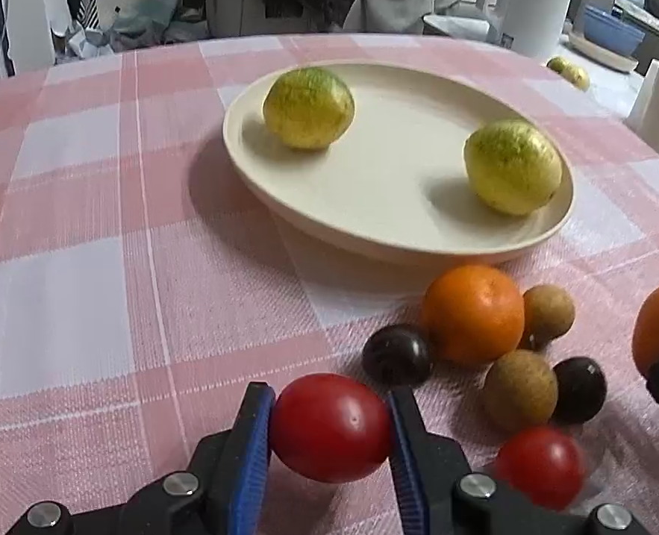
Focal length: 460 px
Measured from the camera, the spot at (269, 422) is 115 millimeters away.
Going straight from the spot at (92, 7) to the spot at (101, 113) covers 1611 millimeters.
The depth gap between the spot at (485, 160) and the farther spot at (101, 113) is 80 millimeters.
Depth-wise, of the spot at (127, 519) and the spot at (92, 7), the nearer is the spot at (127, 519).
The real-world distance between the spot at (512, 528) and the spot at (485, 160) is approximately 196 millimeters.
